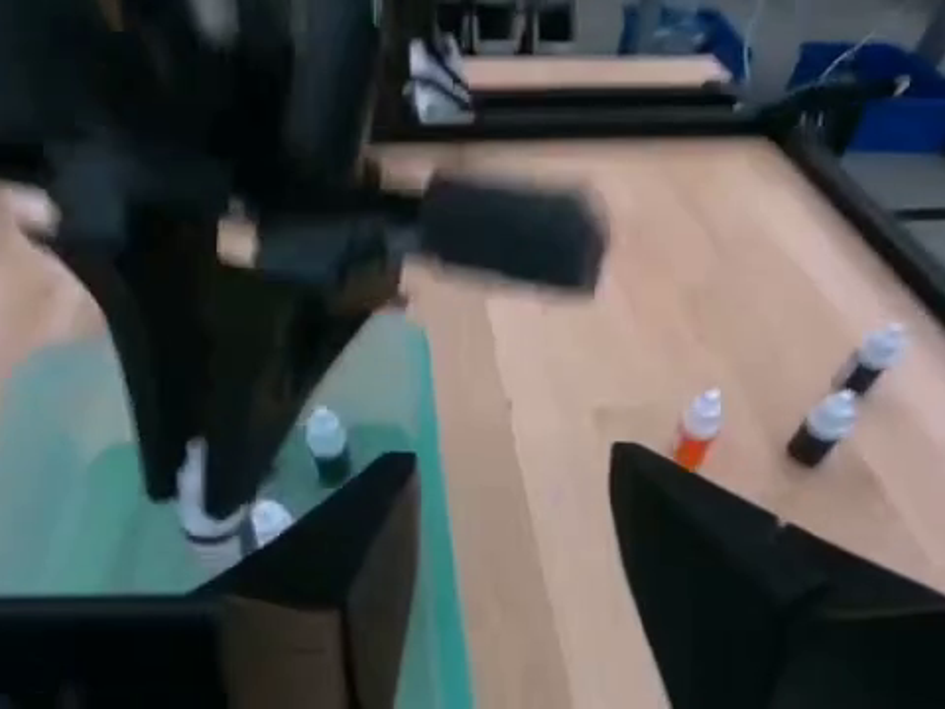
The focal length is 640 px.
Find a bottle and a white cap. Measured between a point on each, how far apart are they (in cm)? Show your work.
Bottle: pixel (827, 426), depth ≈ 32.0 cm
White cap: pixel (323, 430), depth ≈ 29.6 cm
Offset across the image ≈ 25.0 cm
Depth offset = 32.0 - 29.6 = 2.4 cm
Total distance = √(offset across the image² + depth offset²) = √(25.0² + 2.4²) = 25.1 cm
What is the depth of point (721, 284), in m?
0.442
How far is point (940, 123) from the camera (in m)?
2.241
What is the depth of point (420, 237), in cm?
12.8
